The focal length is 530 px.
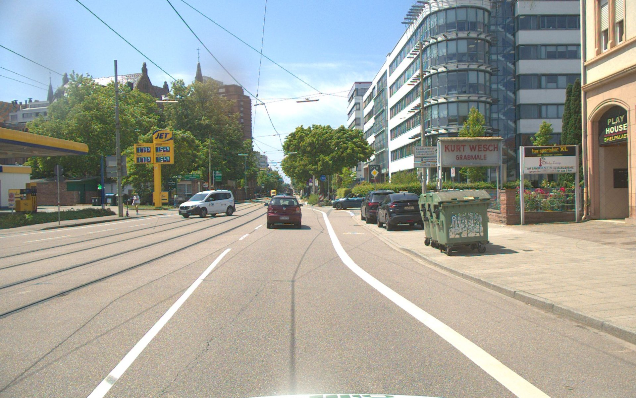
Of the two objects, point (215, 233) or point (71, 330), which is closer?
point (71, 330)

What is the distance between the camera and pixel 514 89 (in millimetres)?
59406

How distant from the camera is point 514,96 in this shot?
59.6 metres

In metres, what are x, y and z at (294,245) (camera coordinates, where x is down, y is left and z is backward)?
(1.46, 0.89, -16.64)

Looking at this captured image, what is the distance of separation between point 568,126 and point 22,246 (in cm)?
2069

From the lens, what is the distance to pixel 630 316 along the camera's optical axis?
6.42m

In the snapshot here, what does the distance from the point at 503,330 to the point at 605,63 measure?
16.6 metres

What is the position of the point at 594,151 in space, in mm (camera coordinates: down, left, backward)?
(-1632, -10380, -20439)

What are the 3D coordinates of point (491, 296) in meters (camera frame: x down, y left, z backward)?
(1.48, -2.59, -8.23)

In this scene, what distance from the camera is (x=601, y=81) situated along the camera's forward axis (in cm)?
1927

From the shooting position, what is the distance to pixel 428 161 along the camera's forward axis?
39850 millimetres

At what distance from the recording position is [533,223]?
20.5m

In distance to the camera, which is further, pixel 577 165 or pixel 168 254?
pixel 577 165

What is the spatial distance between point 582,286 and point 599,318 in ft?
6.24

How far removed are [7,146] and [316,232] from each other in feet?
84.6

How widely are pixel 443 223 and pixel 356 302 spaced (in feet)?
18.4

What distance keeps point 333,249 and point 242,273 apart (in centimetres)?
512

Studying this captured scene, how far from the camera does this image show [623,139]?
1880 centimetres

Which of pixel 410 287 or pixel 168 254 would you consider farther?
pixel 168 254

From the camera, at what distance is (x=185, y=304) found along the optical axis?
25.1ft

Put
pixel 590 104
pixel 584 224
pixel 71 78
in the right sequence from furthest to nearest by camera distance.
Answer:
pixel 71 78 → pixel 590 104 → pixel 584 224

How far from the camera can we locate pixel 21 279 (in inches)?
417

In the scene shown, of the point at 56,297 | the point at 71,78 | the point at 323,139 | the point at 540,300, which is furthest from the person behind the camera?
the point at 71,78
